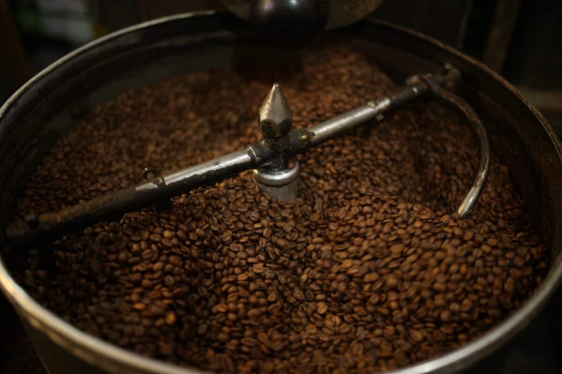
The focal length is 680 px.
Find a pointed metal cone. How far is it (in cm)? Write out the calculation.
Position in the image: (275, 114)
Endpoints: (275, 83), (275, 137)
Size in pixels = 137 - 83 = 54 px
True size ≈ 5.1 cm
Distance from the camera = focal length × true size / size in pixels = 680 × 5.1 / 54 = 64.2 cm
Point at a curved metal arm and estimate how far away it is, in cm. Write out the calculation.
Position in the image: (477, 131)
Endpoints: (449, 67), (475, 204)
Size in pixels = √((475 - 449)² + (204 - 67)²) = 139 px
True size ≈ 14.3 cm
Distance from the camera = focal length × true size / size in pixels = 680 × 14.3 / 139 = 70.0 cm
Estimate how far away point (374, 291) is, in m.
0.615
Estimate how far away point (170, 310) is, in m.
0.584
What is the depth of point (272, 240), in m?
0.661
